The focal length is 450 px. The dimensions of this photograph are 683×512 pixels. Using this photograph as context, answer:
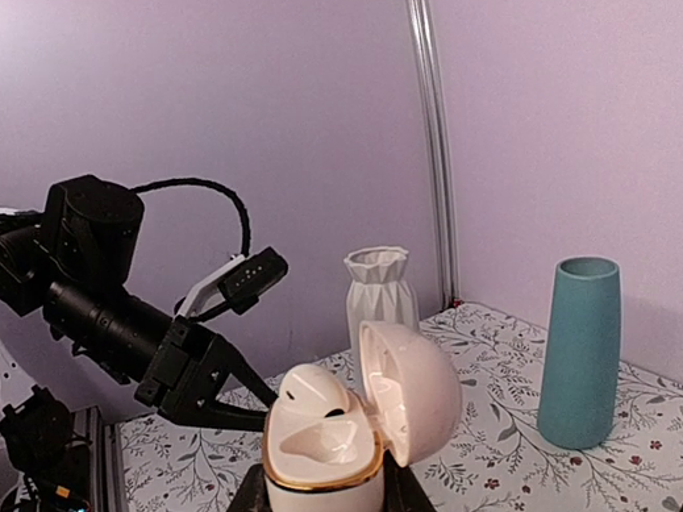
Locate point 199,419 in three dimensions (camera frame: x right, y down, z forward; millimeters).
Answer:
(-95, 110, 278)

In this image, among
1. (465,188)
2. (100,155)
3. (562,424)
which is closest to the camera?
(562,424)

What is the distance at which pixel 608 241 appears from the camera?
1.930 ft

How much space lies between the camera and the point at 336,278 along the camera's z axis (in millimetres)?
831

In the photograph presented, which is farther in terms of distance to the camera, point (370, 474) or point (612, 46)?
point (612, 46)

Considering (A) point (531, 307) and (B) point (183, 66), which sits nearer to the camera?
(B) point (183, 66)

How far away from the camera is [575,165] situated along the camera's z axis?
61.0cm

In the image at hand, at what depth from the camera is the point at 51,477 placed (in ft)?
1.365

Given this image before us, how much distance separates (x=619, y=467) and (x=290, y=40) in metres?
0.784

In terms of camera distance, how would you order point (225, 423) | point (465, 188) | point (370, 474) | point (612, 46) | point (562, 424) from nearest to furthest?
point (370, 474) → point (225, 423) → point (562, 424) → point (612, 46) → point (465, 188)

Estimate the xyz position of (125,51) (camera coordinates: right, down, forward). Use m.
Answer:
(-0.327, -0.312, 0.582)

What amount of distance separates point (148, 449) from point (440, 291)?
2.164 ft

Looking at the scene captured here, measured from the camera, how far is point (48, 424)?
1.352ft

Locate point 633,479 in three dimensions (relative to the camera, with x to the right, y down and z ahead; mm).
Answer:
(322, 244, 379)

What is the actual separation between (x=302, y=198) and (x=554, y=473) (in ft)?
1.884

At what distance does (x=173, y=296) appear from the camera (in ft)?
2.283

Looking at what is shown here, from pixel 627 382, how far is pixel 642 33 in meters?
0.479

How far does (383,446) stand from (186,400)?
0.226 m

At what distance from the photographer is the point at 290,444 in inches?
3.14

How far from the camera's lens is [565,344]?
429mm

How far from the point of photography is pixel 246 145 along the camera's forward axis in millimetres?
704

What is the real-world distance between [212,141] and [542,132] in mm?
527
